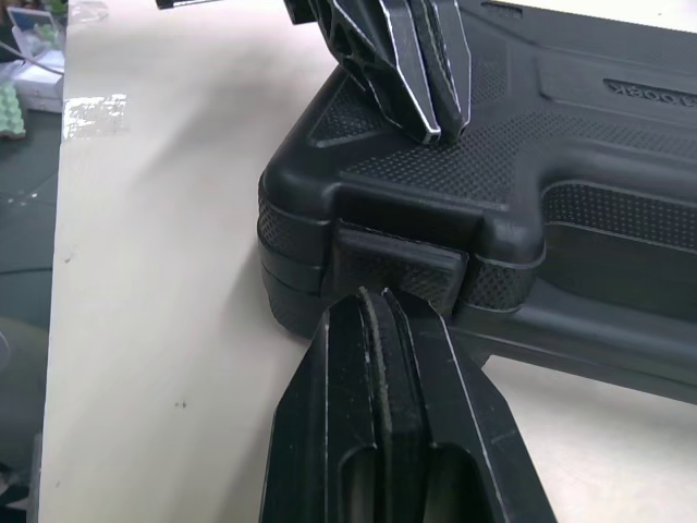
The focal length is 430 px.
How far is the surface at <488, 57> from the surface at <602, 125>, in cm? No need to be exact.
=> 5 centimeters
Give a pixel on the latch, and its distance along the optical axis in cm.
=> <398, 263>, 10 centimeters
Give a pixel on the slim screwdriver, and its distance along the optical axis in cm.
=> no slim screwdriver in view
